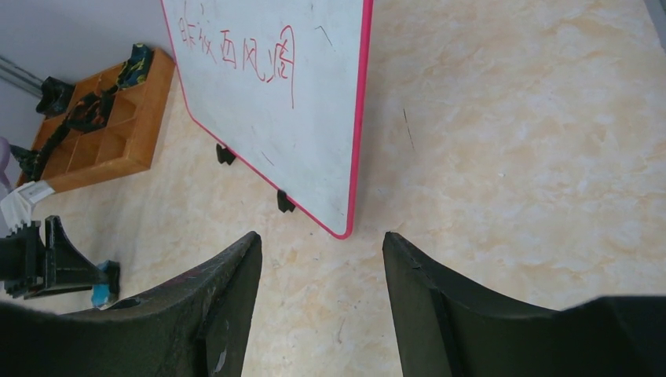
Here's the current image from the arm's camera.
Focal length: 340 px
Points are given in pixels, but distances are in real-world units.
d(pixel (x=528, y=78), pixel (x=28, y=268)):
0.671 meters
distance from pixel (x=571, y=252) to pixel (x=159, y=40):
0.781 meters
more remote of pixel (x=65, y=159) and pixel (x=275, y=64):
pixel (x=65, y=159)
